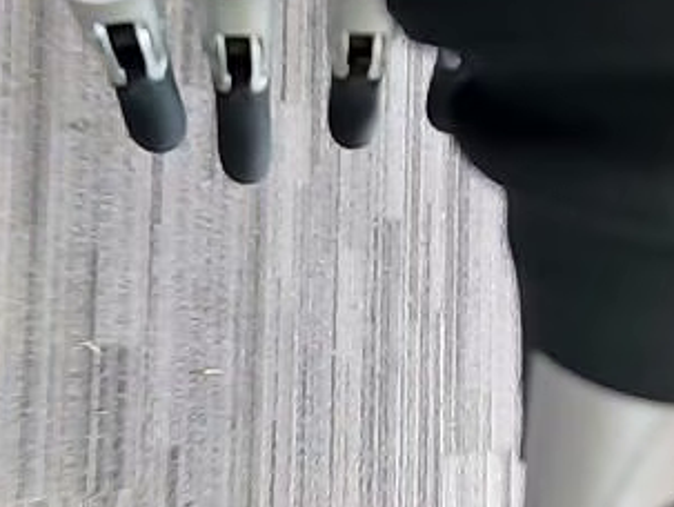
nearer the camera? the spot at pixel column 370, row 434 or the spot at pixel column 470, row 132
the spot at pixel column 470, row 132

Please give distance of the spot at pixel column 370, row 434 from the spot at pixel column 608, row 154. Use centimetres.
approx. 68.5 cm

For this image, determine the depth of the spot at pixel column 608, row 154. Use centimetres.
approx. 6.2 cm

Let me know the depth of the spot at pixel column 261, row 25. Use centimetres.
approx. 16.1 cm

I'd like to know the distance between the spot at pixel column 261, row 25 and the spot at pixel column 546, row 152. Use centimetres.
approx. 11.2 cm

